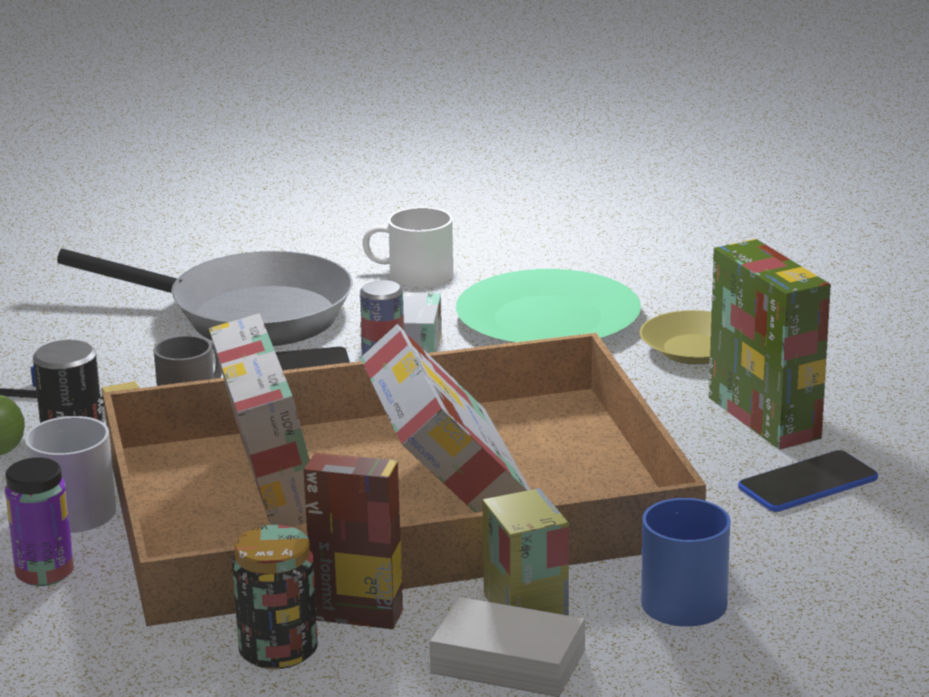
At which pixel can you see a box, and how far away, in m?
(355, 539), 2.182 m

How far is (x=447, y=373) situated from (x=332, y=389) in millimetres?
158

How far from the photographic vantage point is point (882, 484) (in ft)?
8.116

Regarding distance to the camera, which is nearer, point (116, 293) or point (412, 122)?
point (116, 293)

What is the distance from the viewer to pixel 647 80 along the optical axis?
3788 millimetres

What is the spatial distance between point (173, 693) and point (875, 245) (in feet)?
4.570

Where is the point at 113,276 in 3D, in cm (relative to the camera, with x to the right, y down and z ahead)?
(-47.0, -9.7, 293.5)

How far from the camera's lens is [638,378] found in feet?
8.953

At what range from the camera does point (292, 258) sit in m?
3.000

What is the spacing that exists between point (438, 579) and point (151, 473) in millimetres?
416

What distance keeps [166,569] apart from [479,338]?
2.454ft

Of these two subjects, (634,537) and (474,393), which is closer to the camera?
(634,537)

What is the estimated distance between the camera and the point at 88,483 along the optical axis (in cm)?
239.0

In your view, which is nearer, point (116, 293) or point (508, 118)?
point (116, 293)

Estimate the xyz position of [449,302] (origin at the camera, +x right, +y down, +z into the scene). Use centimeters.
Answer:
(-2.0, -6.2, 295.0)

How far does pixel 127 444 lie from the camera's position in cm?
257.8

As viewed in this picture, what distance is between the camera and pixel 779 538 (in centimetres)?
236.8

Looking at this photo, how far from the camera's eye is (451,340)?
9.319 ft
